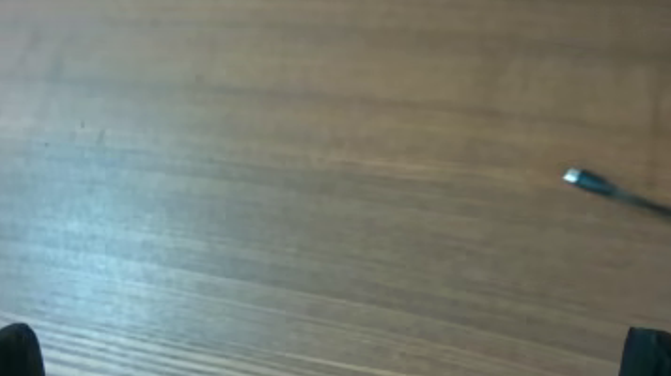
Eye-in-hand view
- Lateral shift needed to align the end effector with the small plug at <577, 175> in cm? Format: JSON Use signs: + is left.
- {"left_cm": -14.3}
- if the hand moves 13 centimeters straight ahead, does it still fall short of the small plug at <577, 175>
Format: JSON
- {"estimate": true}
